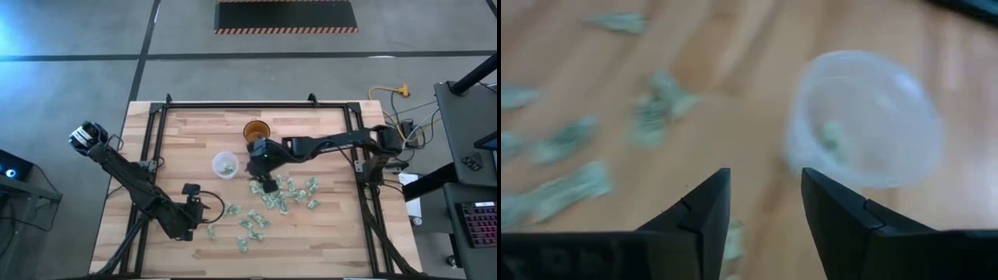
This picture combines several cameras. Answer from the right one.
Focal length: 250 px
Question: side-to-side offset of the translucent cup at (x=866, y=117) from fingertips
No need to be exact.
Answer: The side offset from the fingertips to the translucent cup at (x=866, y=117) works out to 10 cm to the right.

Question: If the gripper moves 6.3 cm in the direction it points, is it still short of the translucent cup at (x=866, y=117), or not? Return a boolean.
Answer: true

